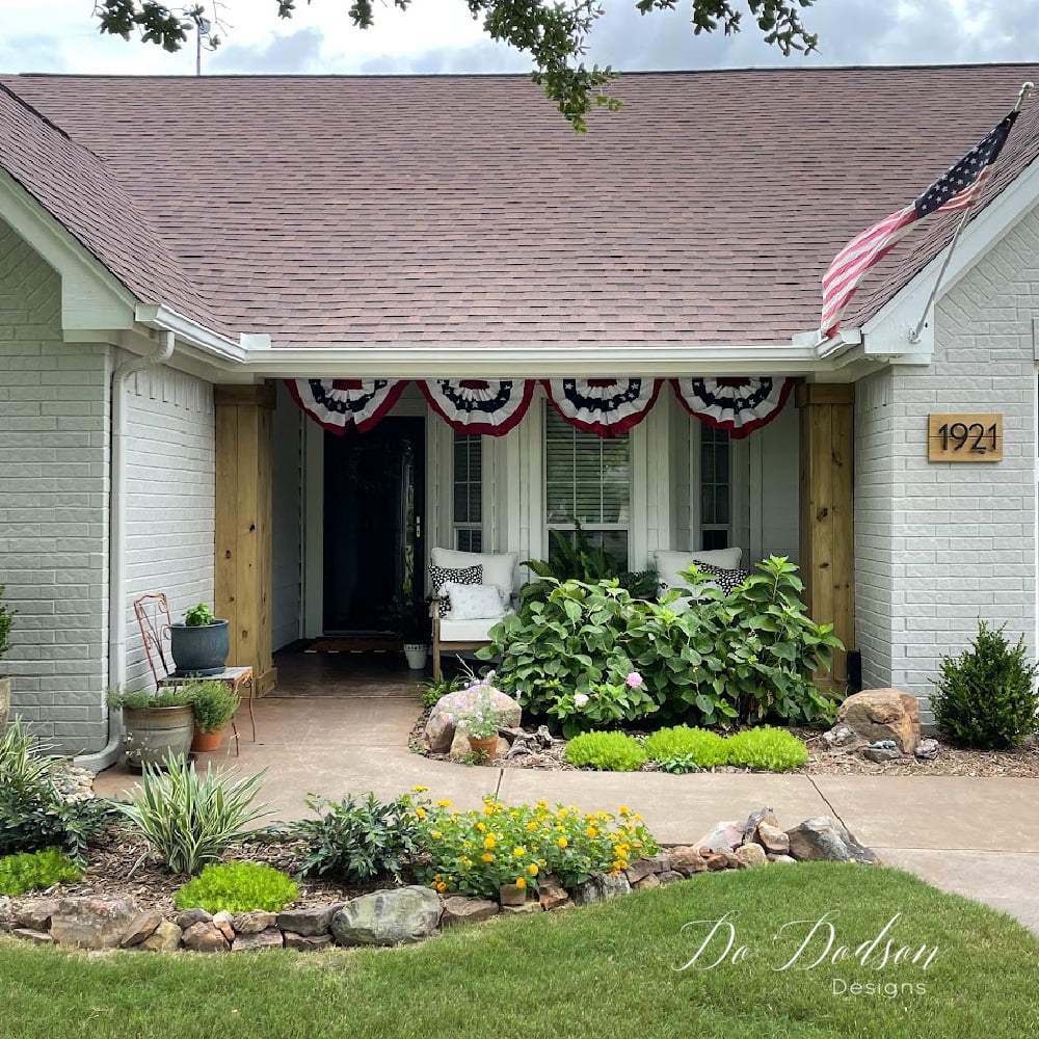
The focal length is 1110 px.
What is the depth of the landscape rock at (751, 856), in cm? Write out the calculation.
Endpoints: (734, 855), (766, 855)
True size ~ 13.4 cm
Size in the image = 766 - 734 = 32 px
Distance from the camera = focal length * true size / size in the image = 1110 * 13.4 / 32 = 464.8 cm
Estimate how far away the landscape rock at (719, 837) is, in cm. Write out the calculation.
Endpoints: (697, 842), (742, 842)
True size ~ 19.0 cm
Size in the image = 742 - 697 = 45 px
Distance from the camera = focal length * true size / size in the image = 1110 * 19.0 / 45 = 468.7 cm
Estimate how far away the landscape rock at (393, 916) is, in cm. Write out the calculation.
Endpoints: (330, 926), (442, 911)
True size ~ 39.9 cm
Size in the image = sqrt((442 - 330)**2 + (926 - 911)**2) = 113 px
Distance from the camera = focal length * true size / size in the image = 1110 * 39.9 / 113 = 391.9 cm
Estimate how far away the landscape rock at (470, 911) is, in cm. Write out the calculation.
Endpoints: (441, 914), (499, 907)
True size ~ 21.3 cm
Size in the image = sqrt((499 - 441)**2 + (914 - 907)**2) = 58 px
Distance from the camera = focal length * true size / size in the image = 1110 * 21.3 / 58 = 407.6 cm
